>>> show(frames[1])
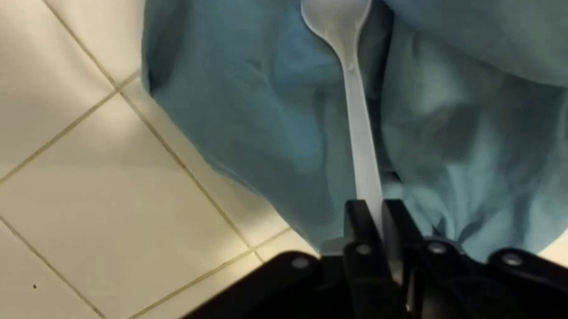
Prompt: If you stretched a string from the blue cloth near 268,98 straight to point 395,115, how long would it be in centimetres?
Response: 5.8

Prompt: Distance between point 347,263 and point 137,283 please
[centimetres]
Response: 19.1

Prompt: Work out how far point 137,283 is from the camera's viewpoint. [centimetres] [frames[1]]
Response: 27.3

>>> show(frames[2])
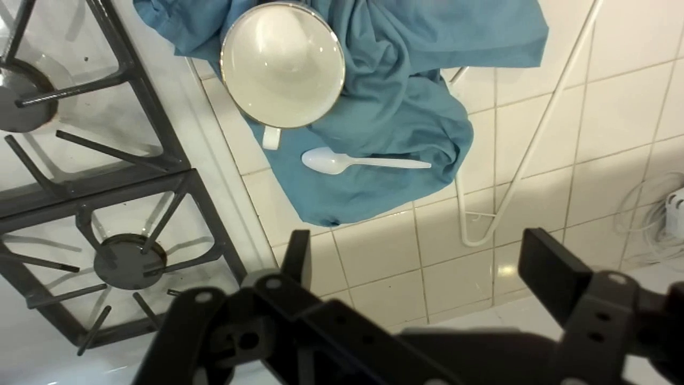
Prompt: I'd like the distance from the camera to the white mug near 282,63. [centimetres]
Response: 31.1

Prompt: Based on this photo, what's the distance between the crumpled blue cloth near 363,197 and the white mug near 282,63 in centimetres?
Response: 17.7

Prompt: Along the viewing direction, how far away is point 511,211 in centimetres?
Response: 54.3

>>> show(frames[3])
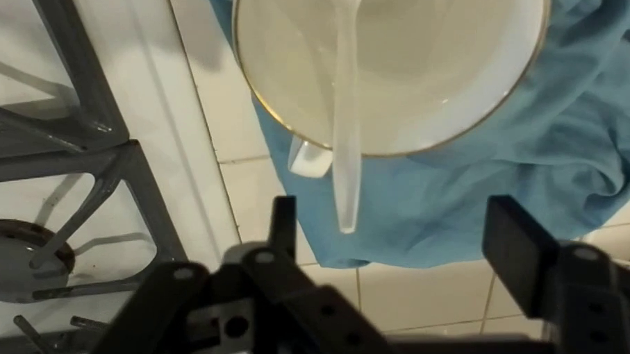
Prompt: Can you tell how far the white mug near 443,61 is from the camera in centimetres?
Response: 17.3

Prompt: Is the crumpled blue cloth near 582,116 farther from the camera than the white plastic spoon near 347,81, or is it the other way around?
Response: crumpled blue cloth

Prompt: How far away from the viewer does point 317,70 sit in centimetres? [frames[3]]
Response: 16.8

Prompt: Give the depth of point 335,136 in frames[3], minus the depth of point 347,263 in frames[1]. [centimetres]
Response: 4.8

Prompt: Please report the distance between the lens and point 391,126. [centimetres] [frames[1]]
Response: 20.5

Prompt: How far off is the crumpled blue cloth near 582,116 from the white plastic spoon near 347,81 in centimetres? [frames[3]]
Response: 19.4

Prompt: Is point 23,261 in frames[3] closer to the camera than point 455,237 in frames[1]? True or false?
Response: false

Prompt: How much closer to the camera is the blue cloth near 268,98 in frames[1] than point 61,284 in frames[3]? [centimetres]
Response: 20.6

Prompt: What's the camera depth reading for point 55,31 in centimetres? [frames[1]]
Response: 22.1

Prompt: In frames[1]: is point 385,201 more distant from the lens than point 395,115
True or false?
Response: false

